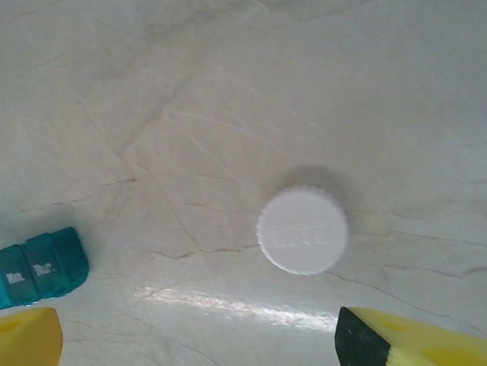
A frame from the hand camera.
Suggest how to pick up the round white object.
Grip it gently by opposite sides of its ridged rim and lift it straight up.
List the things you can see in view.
A white cap, a teal object with white markings, yellow gripper fingers and a pale marble-like surface.
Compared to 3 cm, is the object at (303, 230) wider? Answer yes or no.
Yes
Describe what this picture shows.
A round white plastic cap and a teal object with white markings rest on a pale, veined marble-like surface, with yellow gripper fingers at the bottom edge.
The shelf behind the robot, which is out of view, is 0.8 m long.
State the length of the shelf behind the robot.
0.8 m
